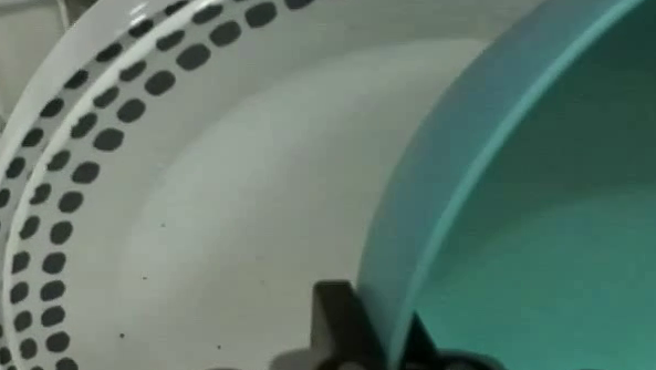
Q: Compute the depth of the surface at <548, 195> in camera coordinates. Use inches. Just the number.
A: 8.0
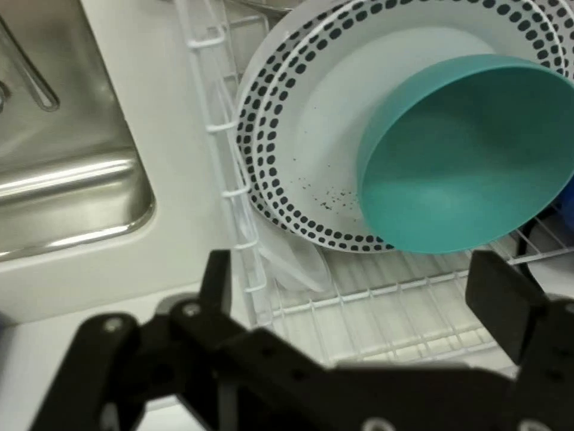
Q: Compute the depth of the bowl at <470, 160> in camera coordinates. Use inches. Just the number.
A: 15.4
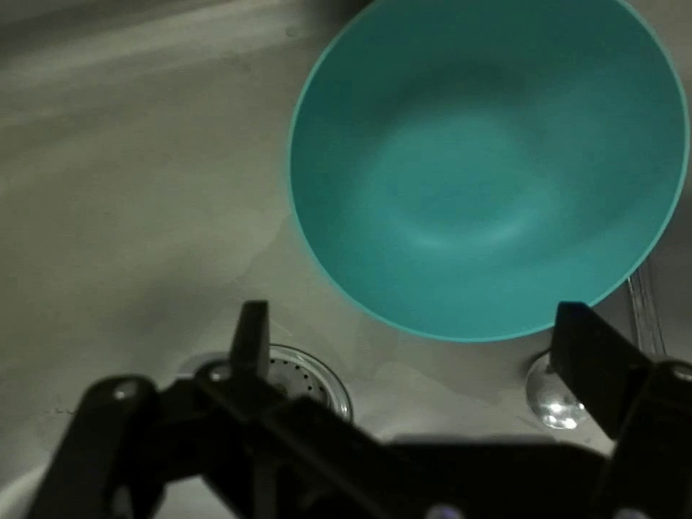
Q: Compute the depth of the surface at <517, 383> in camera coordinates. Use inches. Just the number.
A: 14.4
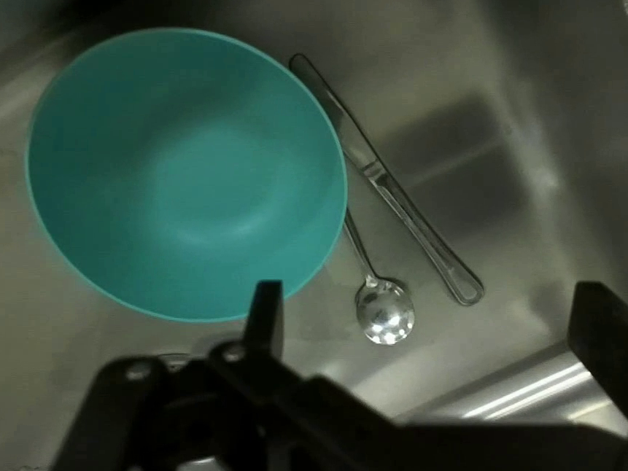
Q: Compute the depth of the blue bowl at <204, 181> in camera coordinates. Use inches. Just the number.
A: 14.4
